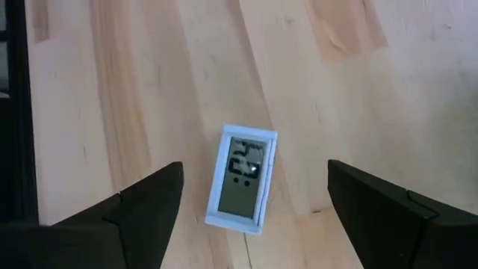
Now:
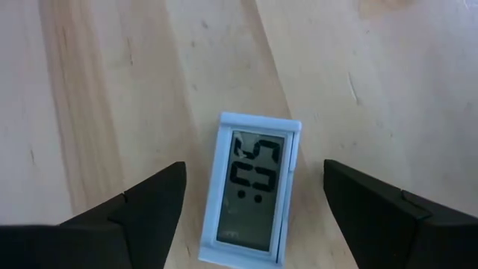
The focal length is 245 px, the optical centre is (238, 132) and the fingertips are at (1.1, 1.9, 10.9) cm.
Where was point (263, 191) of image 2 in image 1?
[251, 178]
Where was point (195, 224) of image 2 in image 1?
[202, 200]
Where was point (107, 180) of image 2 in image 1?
[139, 170]
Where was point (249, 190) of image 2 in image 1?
[241, 177]
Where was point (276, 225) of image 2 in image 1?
[258, 201]
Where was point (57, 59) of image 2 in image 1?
[105, 78]
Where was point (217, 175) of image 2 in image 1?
[220, 167]
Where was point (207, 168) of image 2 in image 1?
[213, 162]
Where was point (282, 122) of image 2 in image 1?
[265, 132]
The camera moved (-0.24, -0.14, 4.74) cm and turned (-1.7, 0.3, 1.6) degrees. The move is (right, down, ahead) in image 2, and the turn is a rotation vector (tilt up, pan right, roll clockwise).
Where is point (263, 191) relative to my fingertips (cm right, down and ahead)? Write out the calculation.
Same point in image 1: (251, 178)
Lens distortion: small
Corrected for the turn = (251, 178) rotated by (1.7, -0.3, -1.6) degrees = (251, 170)
Shift in y = 170 − 191 = -21 px
Pixels from centre = 170 − 132 = 38 px
Depth = (focal length × move down − pixels from centre × move ahead) / shift = (245 × (-0.14) − 38 × 4.74) / (-21) = (-34.3 − 180.12) / (-21) = -214.42 / (-21) = 10.2 cm
Right of the camera = (x − centre x) × depth / focal length = (263 − 238) × 10.2 / 245 = 1.0 cm
Down from the camera = (y − centre y) × depth / focal length = (191 − 132) × 10.2 / 245 = 2.5 cm
Offset = (right, down, depth) − fingertips = (1.0, 2.5, 10.2) − (1.1, 1.9, 10.9) = (-0.1, 0.6, -0.7) cm
Between the fingers? yes
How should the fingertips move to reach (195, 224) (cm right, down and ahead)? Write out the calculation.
Same point in image 1: (202, 200)
Lens distortion: small
Corrected for the turn = (202, 200) rotated by (1.7, -0.3, -1.6) degrees = (203, 193)
Shift in y = 193 − 224 = -31 px
Pixels from centre = 193 − 132 = 61 px
Depth = (focal length × move down − pixels from centre × move ahead) / shift = (245 × (-0.14) − 61 × 4.74) / (-31) = (-34.3 − 289.14) / (-31) = -323.44 / (-31) = 10.4 cm
Right of the camera = (x − centre x) × depth / focal length = (195 − 238) × 10.4 / 245 = -1.8 cm
Down from the camera = (y − centre y) × depth / focal length = (224 − 132) × 10.4 / 245 = 3.9 cm
Offset = (right, down, depth) − fingertips = (-1.8, 3.9, 10.4) − (1.1, 1.9, 10.9) = (-2.9, 2.0, -0.5) cm
Between the fingers? maybe
